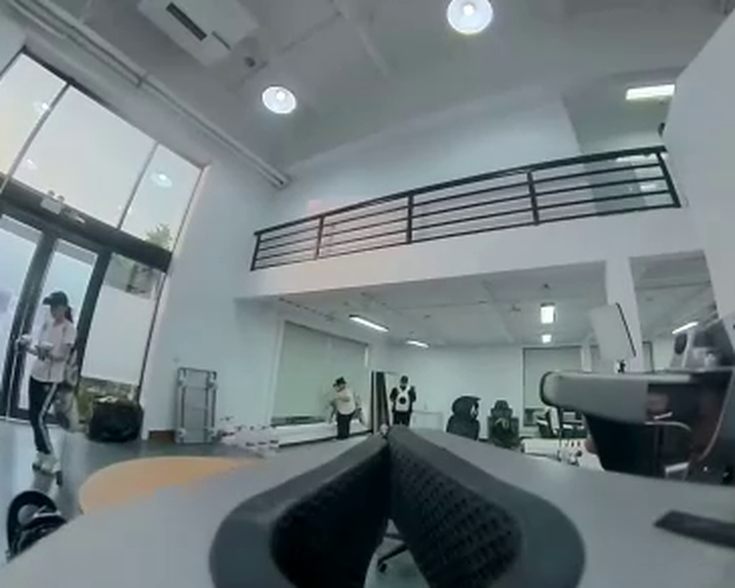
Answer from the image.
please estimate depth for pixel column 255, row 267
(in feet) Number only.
16.2
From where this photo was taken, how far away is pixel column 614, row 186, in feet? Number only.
8.2
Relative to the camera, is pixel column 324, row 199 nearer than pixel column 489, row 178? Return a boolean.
false
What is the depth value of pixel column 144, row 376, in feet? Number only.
11.8
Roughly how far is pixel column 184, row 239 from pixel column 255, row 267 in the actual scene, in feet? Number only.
4.0
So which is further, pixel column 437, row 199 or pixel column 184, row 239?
pixel column 184, row 239
